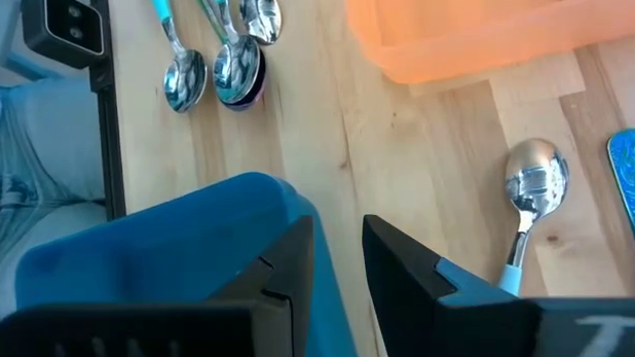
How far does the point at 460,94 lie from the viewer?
0.196 meters

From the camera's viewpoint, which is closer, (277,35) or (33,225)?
(277,35)

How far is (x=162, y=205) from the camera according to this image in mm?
172

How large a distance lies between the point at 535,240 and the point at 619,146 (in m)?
0.061

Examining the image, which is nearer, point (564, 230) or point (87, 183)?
point (564, 230)

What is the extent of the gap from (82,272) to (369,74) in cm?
23.7

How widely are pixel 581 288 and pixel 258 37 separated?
24.8cm

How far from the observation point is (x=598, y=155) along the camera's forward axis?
173mm

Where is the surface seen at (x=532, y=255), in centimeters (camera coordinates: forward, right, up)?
(17.9, 11.5, -4.1)

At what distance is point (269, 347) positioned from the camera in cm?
3.9

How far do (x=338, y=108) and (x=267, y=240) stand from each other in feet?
0.325

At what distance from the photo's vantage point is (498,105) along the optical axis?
18.9 cm

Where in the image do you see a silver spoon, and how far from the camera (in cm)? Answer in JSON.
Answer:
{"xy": [530, 183], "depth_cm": 17.7}

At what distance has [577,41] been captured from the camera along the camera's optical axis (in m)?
0.170

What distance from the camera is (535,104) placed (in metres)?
0.184

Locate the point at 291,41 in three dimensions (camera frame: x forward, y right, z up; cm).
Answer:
(23.3, -1.8, 9.6)

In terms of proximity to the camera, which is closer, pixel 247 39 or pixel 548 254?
pixel 548 254

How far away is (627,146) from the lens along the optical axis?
0.548 feet
